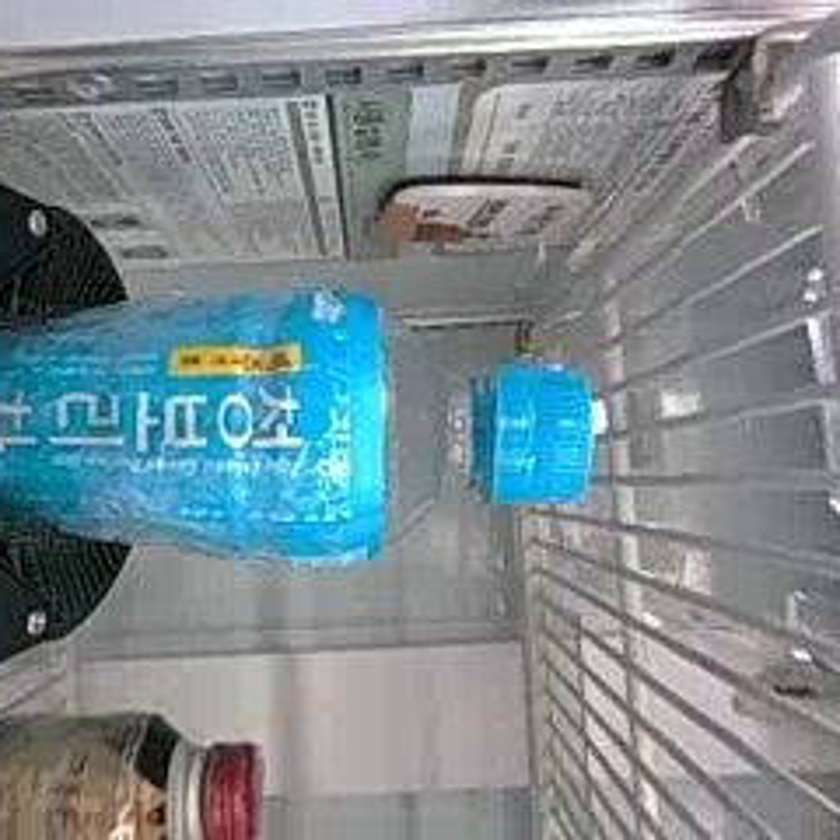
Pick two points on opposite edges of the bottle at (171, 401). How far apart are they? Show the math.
Physical size ≈ 4.5 cm
Edges: (171, 299), (171, 544)
Size in pixels = 544 - 299 = 245 px
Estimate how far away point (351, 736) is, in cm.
44.5
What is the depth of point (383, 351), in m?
0.128
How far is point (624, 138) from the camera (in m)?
0.216
